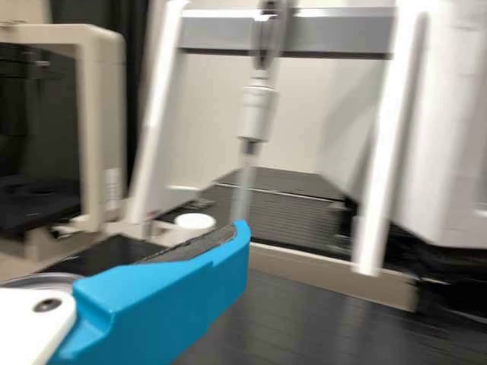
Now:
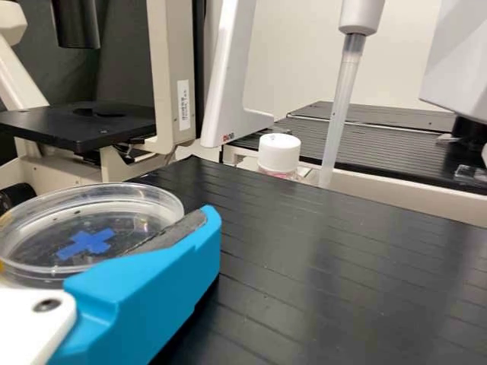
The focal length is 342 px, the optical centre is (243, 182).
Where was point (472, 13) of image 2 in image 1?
[345, 116]
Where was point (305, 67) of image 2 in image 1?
[229, 134]
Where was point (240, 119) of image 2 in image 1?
[164, 196]
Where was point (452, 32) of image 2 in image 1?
[334, 127]
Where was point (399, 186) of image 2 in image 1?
[293, 255]
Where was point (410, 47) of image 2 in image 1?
[315, 123]
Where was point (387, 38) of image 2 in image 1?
[296, 114]
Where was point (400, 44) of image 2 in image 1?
[307, 120]
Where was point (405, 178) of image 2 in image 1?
[298, 248]
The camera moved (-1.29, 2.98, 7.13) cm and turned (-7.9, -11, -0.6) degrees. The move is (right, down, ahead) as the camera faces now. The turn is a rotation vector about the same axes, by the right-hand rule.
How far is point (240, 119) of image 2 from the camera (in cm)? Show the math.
Match in image 1: (164, 196)
Lens distortion: small
With the camera's turn undone = (164, 196) rotated by (7.9, 11, 0.6) degrees = (231, 148)
Disparity in y = 148 - 119 = 29 px
Pixels from centre = 148 - 182 = -34 px
Depth = (focal length * move down - pixels from centre * move ahead) / disparity = (342 * 2.98 - (-34) * 7.13) / 29 = (1019.16 - (-242.42)) / 29 = 1261.58 / 29 = 43.5 cm
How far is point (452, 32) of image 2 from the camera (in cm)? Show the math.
Match in image 1: (334, 127)
Lens distortion: small
With the camera's turn undone = (334, 127) rotated by (7.9, 11, 0.6) degrees = (415, 72)
Disparity in y = 72 - 32 = 40 px
Pixels from centre = 72 - 182 = -110 px
Depth = (focal length * move down - pixels from centre * move ahead) / disparity = (342 * 2.98 - (-110) * 7.13) / 40 = (1019.16 - (-784.3)) / 40 = 1803.46 / 40 = 45.1 cm
